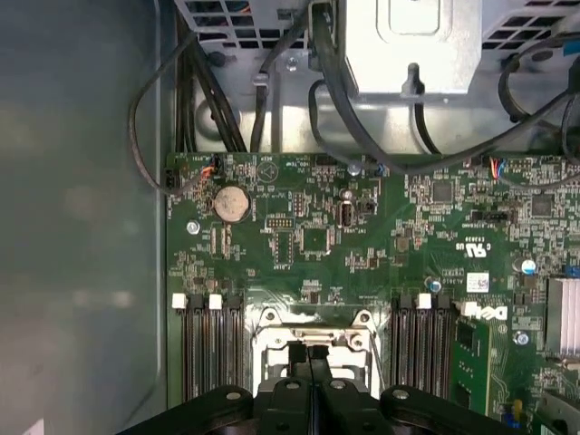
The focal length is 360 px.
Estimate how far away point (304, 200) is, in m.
0.212
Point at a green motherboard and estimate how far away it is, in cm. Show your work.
Position in the image: (317, 239)
Edges: (166, 283), (560, 294)
Size in the image = √((560 − 166)² + (294 − 283)²) = 394 px
Real size ≈ 22.9 cm
Depth = focal length × real size ÷ size in the image = 360 × 22.9 ÷ 394 = 20.9 cm
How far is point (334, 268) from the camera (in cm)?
21.3
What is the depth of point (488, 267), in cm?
21.0
